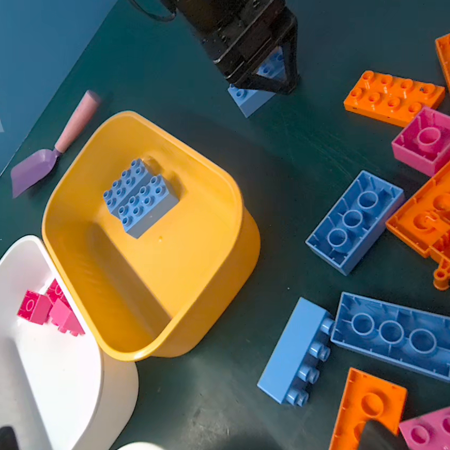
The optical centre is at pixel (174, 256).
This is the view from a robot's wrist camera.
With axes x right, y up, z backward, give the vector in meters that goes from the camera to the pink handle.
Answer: (-0.140, 0.184, -0.546)
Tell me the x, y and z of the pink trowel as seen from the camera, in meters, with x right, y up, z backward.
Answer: (-0.239, 0.107, -0.588)
